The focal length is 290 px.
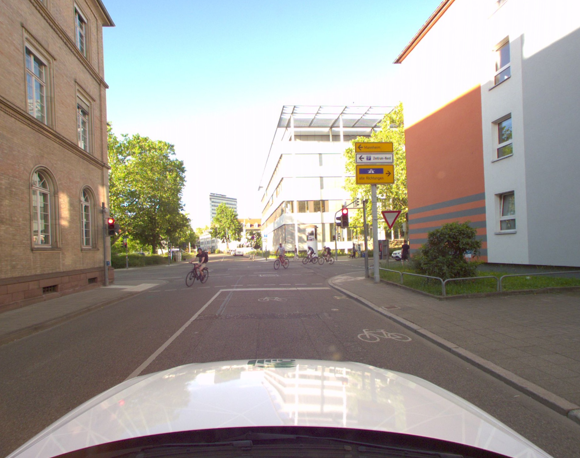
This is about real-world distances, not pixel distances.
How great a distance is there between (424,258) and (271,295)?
5076mm

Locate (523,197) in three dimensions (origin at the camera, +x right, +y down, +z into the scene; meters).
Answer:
(8.09, -1.05, 11.01)

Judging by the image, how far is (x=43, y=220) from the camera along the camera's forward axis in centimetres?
1016

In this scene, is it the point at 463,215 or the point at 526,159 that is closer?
the point at 526,159

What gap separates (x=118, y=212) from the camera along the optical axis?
3073cm

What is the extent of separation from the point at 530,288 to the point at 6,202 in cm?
1451

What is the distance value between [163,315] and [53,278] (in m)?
5.76

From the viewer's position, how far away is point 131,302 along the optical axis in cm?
926

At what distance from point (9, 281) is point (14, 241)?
1171 mm

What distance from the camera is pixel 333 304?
321 inches

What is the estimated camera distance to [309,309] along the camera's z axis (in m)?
7.38

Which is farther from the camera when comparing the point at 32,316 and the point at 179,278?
the point at 179,278

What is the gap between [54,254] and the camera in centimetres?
984

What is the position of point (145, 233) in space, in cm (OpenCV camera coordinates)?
(-2283, 67, 4441)

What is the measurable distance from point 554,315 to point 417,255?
6.24m

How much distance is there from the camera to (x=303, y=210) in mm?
52811

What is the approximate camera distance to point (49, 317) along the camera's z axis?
694cm

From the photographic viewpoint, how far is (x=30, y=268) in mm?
8631

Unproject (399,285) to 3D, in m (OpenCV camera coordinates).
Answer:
(3.64, 1.90, 10.12)

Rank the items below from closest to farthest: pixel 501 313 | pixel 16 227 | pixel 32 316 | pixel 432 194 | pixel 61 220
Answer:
pixel 501 313 → pixel 32 316 → pixel 16 227 → pixel 61 220 → pixel 432 194

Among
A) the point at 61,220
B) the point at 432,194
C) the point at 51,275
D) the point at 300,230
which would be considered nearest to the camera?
the point at 51,275

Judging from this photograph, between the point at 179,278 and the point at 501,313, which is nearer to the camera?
the point at 501,313

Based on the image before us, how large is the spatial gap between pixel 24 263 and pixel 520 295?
45.8 feet
